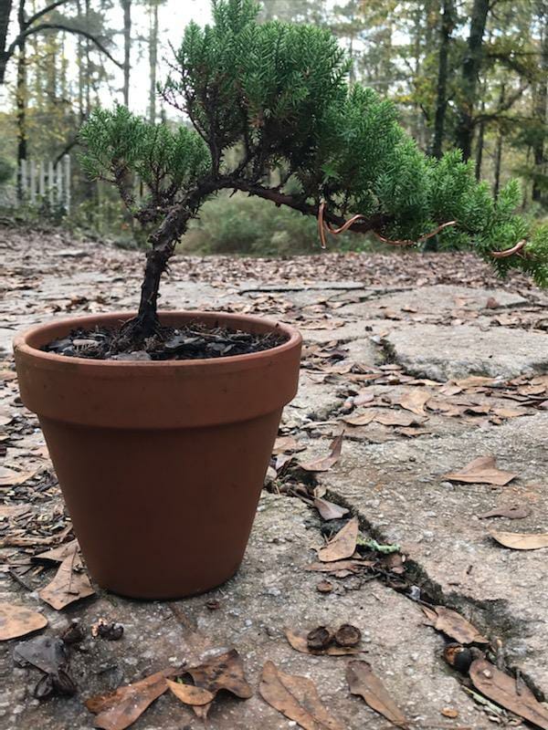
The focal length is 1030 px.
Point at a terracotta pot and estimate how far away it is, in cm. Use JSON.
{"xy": [159, 452], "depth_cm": 53.2}
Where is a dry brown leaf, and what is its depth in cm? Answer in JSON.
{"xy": [305, 650], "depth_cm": 51.9}
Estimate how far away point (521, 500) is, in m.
0.661
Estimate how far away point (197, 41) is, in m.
0.560
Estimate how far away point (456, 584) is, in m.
0.563
